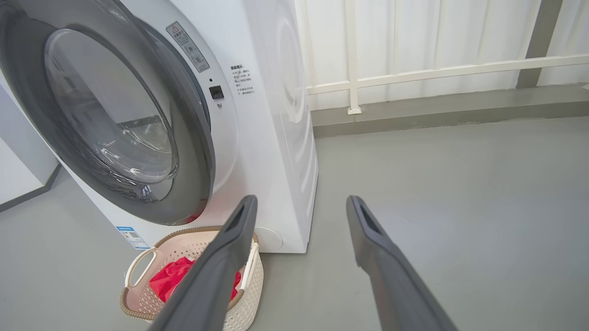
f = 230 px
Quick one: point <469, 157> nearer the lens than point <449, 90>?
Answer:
Yes
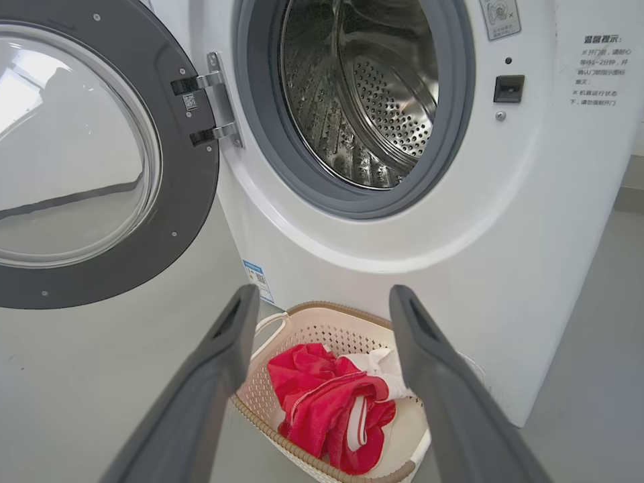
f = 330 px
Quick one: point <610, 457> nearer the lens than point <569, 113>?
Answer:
No
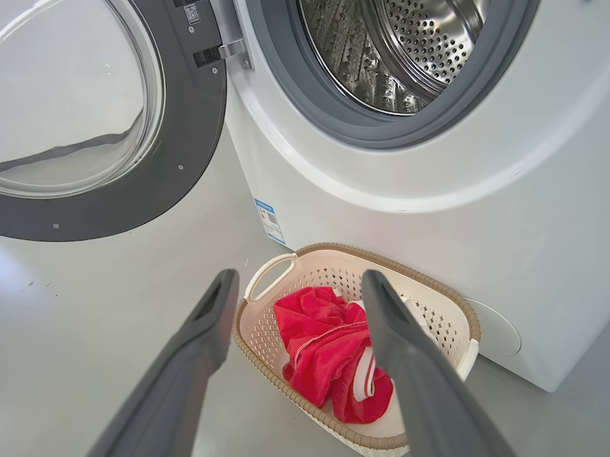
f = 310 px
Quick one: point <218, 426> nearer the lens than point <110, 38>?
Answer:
No
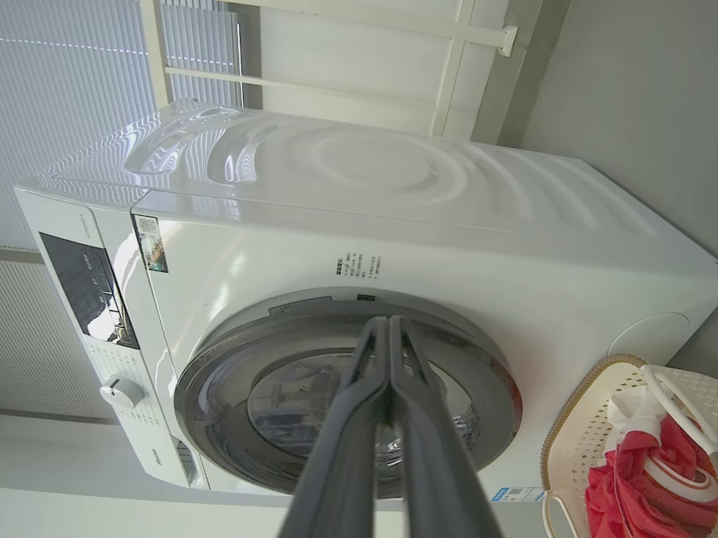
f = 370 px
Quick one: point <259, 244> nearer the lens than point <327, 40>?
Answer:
Yes
